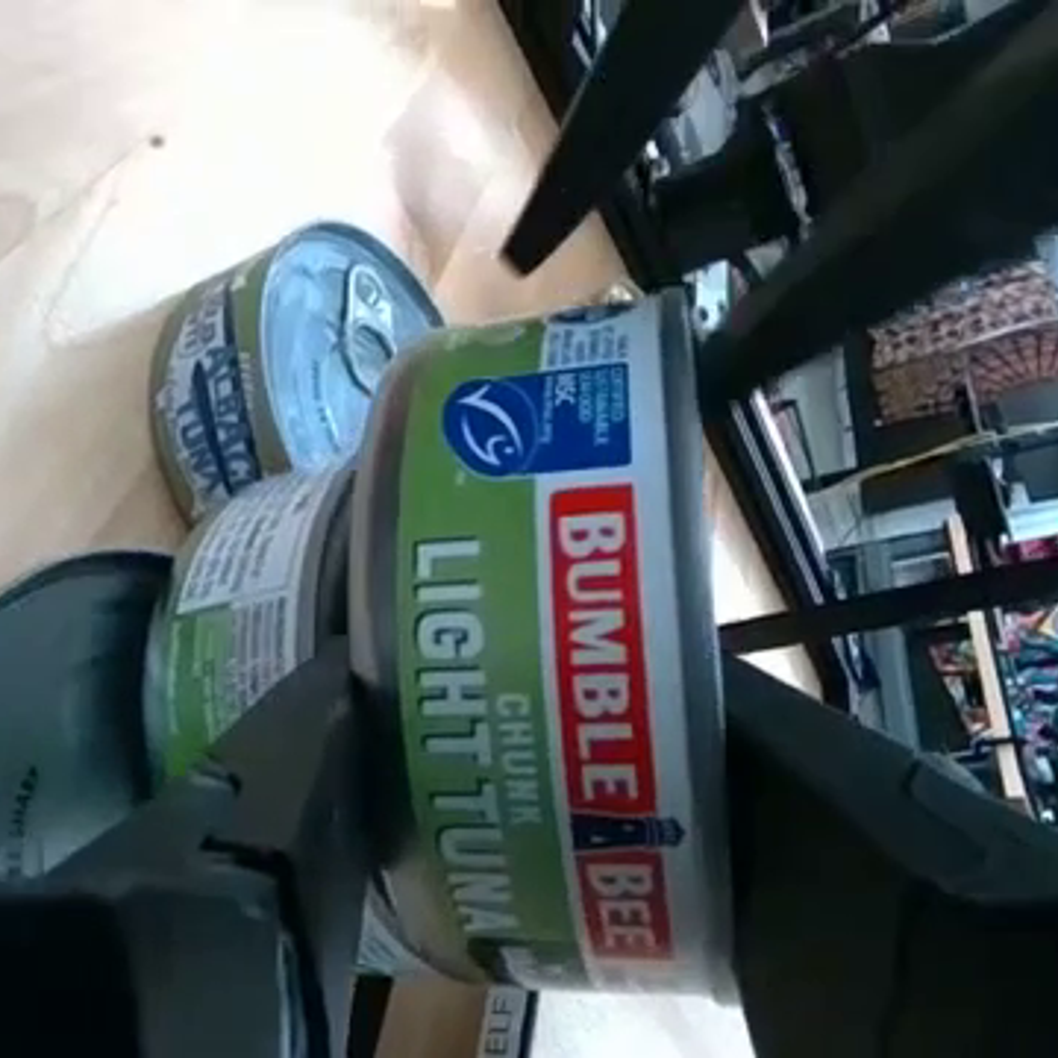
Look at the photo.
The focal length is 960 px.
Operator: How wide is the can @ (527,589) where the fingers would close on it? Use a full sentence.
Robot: For the can @ (527,589), the width is 3.2 cm.
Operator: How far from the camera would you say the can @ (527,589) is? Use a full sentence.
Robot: From the lens, the can @ (527,589) is about 8.6 cm away.
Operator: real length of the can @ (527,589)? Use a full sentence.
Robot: The length of the can @ (527,589) is about 6.7 cm.
